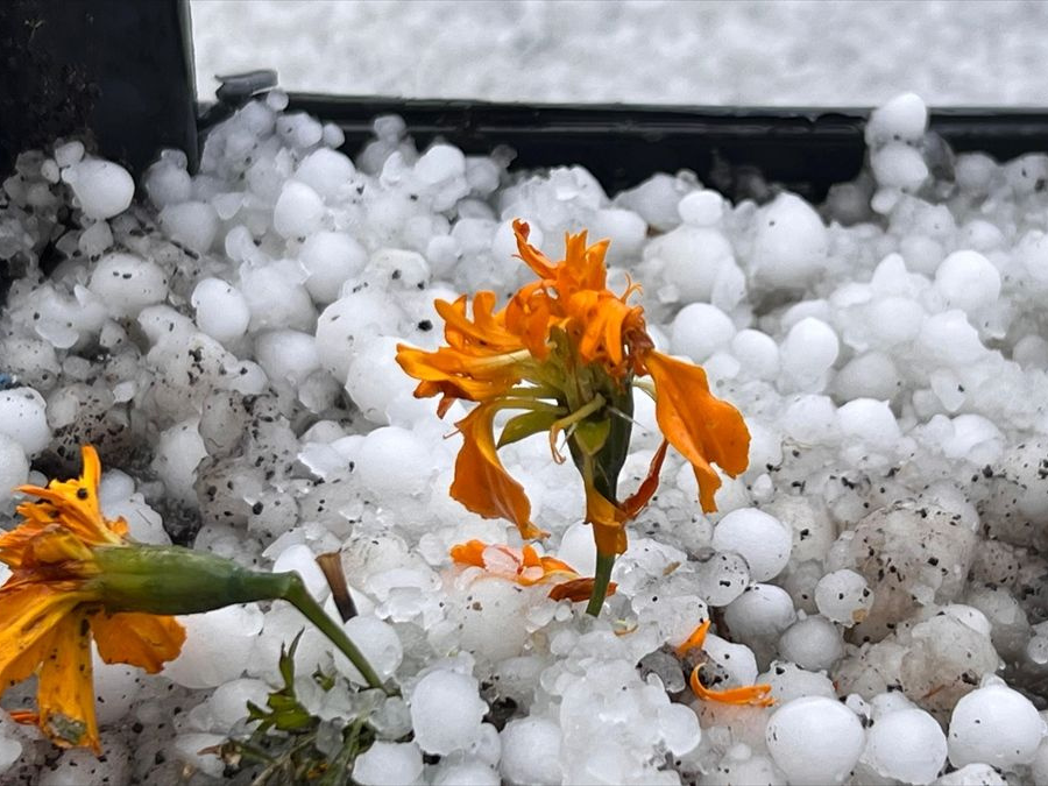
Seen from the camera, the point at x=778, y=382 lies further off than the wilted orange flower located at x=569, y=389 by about 11 centimeters.
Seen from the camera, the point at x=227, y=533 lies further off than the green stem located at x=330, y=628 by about 6 centimeters.
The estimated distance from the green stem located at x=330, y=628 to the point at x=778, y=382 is 13 centimeters.
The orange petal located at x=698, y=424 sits 27 centimeters from the camera.
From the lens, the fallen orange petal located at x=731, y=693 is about 31 centimeters away.
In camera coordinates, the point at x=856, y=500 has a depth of 35 centimeters.
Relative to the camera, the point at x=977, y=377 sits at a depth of 38 centimeters.
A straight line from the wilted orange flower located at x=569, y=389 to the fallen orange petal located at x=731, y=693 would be 5 centimeters long.
